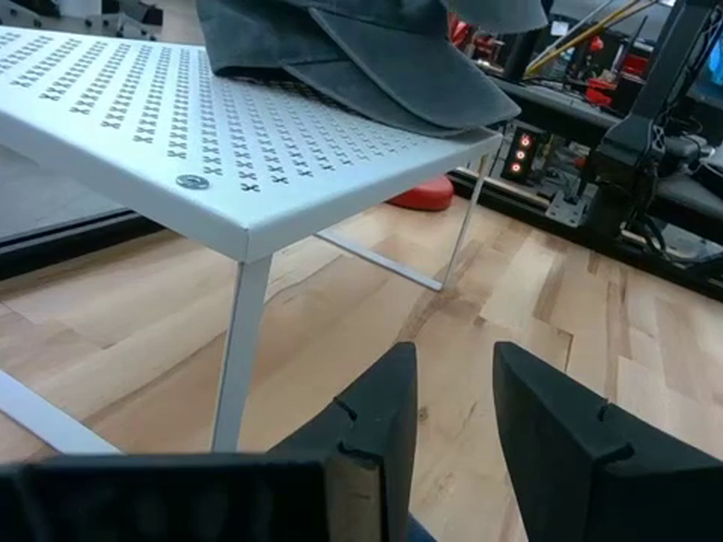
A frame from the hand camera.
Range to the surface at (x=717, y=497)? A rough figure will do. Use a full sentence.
From where the picture was taken, the surface at (x=717, y=497) is about 0.04 metres away.
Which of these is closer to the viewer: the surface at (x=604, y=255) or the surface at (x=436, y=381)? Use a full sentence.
Checking the surface at (x=604, y=255) against the surface at (x=436, y=381), the one with less depth is the surface at (x=436, y=381).
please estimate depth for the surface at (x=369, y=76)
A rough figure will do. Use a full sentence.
The distance from the camera to the surface at (x=369, y=76) comes out to 0.31 metres.
